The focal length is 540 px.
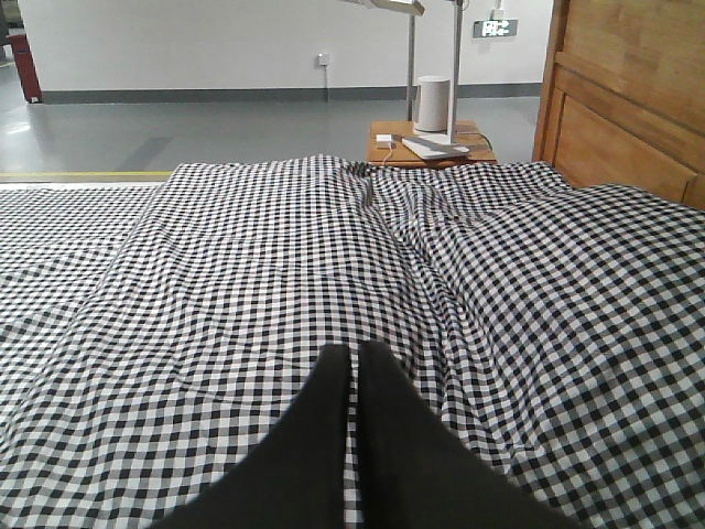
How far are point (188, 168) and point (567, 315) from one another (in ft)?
3.517

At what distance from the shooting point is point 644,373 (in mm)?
590

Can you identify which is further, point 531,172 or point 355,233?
point 531,172

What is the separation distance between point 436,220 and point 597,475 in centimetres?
58.4

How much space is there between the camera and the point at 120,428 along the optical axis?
0.592 metres

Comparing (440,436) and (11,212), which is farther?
(11,212)

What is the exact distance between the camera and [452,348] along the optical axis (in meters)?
0.786

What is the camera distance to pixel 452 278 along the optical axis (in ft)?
2.976

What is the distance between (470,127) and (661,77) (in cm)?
107.6

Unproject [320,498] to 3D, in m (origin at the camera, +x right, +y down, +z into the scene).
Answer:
(-0.004, 0.028, 0.062)

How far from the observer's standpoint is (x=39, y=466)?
557 mm

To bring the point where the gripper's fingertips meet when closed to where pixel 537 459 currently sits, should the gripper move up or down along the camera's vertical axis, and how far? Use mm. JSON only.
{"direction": "down", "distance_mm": 192}

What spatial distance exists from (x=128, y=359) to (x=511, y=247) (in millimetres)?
571

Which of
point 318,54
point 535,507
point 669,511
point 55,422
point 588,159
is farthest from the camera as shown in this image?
point 318,54

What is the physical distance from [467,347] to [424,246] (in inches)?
11.30

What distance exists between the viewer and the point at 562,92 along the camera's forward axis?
138.6 cm

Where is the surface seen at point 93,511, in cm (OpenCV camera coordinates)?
(-24.6, 24.7, 51.5)

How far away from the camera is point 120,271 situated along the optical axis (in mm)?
943

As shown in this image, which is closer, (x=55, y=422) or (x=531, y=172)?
(x=55, y=422)

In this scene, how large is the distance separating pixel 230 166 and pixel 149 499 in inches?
40.02

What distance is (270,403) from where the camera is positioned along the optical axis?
2.006 feet

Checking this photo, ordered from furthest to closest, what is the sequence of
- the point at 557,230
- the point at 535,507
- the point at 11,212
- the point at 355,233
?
1. the point at 11,212
2. the point at 355,233
3. the point at 557,230
4. the point at 535,507

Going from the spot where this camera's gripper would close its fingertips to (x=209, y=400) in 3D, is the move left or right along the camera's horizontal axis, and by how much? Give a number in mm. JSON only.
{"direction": "left", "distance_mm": 164}

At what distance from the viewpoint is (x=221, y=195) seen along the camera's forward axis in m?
1.250

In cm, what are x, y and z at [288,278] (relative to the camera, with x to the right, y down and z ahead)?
(-10.7, 4.8, 87.1)

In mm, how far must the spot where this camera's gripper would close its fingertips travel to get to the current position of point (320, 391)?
30

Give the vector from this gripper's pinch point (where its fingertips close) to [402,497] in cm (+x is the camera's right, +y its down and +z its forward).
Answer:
(0.6, 0.0, -5.5)
